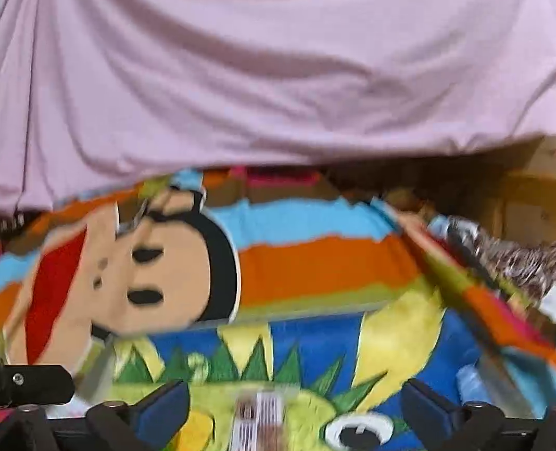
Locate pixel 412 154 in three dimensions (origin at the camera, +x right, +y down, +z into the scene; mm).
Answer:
(215, -121, 603)

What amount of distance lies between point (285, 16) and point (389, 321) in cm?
55.2

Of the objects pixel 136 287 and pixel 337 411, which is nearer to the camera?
pixel 337 411

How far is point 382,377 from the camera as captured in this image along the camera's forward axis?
32.6 cm

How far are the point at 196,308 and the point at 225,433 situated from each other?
0.180 metres

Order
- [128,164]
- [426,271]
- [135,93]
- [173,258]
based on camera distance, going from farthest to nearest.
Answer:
[135,93] > [128,164] > [173,258] > [426,271]

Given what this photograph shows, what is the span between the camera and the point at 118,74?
2.391 ft

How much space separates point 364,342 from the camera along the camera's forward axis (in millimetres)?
371

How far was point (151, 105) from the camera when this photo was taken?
27.52 inches

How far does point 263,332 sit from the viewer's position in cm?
38.6

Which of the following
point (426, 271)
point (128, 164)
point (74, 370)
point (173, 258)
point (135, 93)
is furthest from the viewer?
point (135, 93)

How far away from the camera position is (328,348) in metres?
0.369

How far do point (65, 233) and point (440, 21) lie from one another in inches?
26.68

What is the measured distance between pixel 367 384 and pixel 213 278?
0.232 metres

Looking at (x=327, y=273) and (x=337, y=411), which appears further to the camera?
(x=327, y=273)

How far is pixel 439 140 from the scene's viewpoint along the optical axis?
23.01 inches

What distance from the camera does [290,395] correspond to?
0.319 meters

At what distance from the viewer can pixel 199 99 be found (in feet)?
2.200

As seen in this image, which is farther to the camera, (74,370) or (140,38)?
(140,38)

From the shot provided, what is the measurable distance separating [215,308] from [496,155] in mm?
556

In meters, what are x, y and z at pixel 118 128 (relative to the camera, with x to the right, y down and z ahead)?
(-0.308, -0.197, 0.700)

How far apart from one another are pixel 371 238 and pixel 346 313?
15.2cm

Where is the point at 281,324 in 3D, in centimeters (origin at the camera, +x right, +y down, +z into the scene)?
(0.4, 10.1, 39.0)
